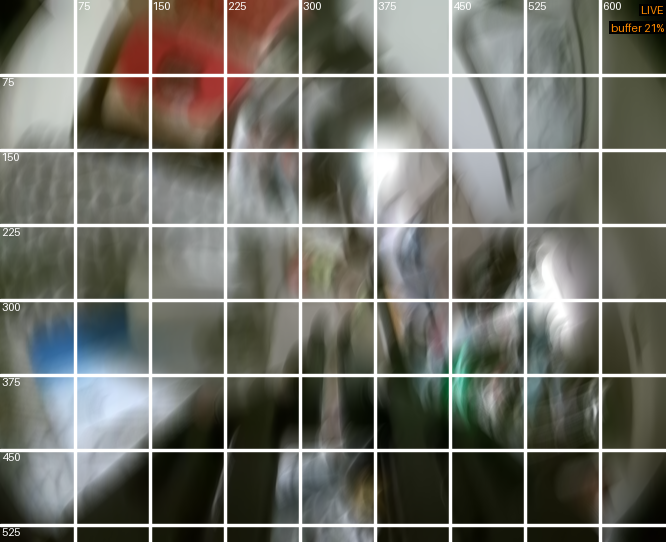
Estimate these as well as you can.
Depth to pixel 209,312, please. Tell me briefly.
Pixel 209,312 lies at roughly 25.4 centimeters from the camera.
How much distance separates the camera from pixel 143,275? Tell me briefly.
The image puts pixel 143,275 at a depth of 20.9 centimeters.
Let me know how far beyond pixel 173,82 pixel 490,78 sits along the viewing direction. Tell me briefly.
Relative to pixel 173,82, pixel 490,78 is further back by 49.1 centimeters.
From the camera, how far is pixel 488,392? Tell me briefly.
The depth at pixel 488,392 is 139.2 centimeters.
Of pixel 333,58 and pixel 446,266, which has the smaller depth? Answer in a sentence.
Of pixel 333,58 and pixel 446,266, the one in front from the camera's view is pixel 333,58.
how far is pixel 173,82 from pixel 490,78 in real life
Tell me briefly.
Pixel 490,78 and pixel 173,82 are 140.0 centimeters apart.
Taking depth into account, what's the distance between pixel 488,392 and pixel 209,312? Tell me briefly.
Between pixel 488,392 and pixel 209,312, the distance is 185.9 centimeters.
